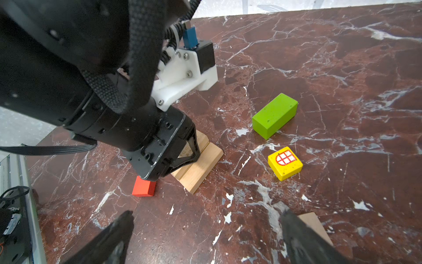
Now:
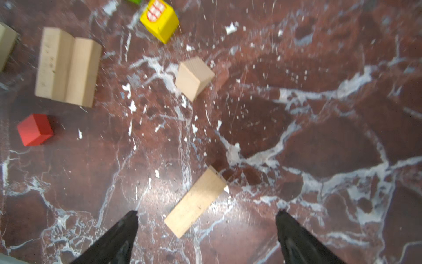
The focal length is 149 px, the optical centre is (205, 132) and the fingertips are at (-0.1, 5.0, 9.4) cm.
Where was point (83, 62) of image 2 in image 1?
[207, 160]
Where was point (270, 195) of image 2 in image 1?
out of view
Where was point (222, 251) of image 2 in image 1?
out of view
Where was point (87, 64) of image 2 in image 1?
[210, 163]
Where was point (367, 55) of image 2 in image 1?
out of view
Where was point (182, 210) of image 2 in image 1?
out of view
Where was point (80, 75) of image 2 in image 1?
[200, 168]
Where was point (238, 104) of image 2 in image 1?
out of view
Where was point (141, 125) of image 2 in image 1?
[229, 241]
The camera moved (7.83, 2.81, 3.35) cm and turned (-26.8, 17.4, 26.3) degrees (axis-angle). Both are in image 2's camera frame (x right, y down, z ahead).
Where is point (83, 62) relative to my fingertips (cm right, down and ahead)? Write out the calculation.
In image 1: (207, 160)
Lens distortion: small
Corrected for the turn = (207, 160) rotated by (26.8, -17.4, -26.3) degrees = (157, 98)
Disparity in x = 157 - 83 = 74 px
Pixels from centre = 157 - 205 = -48 px
Depth = (focal length × move right - pixels from centre × move ahead) / disparity = (149 × 7.83 - (-48) × 3.35) / 74 = (1166.67 - (-160.8)) / 74 = 1327.47 / 74 = 17.9 cm
Right of the camera ≈ -14.7 cm
Down from the camera ≈ -8.0 cm
From the fingertips = (right, down, depth) - fingertips = (-14.7, -8.0, 17.9) - (-0.1, 5.0, 9.4) = (-14.6, -13.0, 8.5) cm
Between the fingers? no
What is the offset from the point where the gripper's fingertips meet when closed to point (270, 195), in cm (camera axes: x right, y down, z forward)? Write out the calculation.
In image 1: out of view, so can't triangulate
Depth by eye ≈ 15.7 cm
Right of the camera ≈ 6.8 cm
Down from the camera ≈ 6.2 cm
From the fingertips = (right, down, depth) - fingertips = (6.8, 6.2, 15.7) - (-0.1, 5.0, 9.4) = (6.9, 1.2, 6.3) cm
Between the fingers? no
